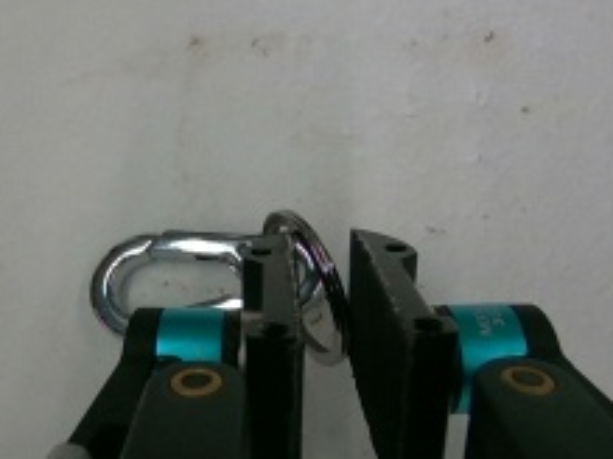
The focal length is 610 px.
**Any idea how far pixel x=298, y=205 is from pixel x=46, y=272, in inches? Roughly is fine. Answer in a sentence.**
A string stretched from pixel x=298, y=205 to pixel x=46, y=272 would measure 2 in.

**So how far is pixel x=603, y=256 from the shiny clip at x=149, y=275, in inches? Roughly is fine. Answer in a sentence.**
Between pixel x=603, y=256 and the shiny clip at x=149, y=275, the distance is 4 in.

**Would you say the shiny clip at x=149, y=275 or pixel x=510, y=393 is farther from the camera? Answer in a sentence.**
Of the shiny clip at x=149, y=275 and pixel x=510, y=393, the more distant from the viewpoint is the shiny clip at x=149, y=275.

